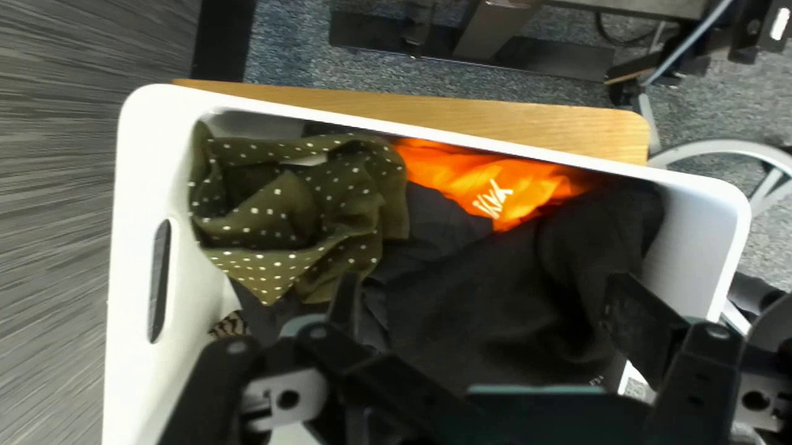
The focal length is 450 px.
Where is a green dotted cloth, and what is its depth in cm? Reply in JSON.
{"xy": [295, 217], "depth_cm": 35.3}
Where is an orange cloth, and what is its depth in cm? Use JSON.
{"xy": [502, 186], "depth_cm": 36.5}
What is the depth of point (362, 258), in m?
0.370
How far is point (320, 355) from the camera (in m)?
0.105
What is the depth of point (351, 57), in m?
1.094
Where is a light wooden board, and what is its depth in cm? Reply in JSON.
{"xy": [603, 133], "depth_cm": 40.8}
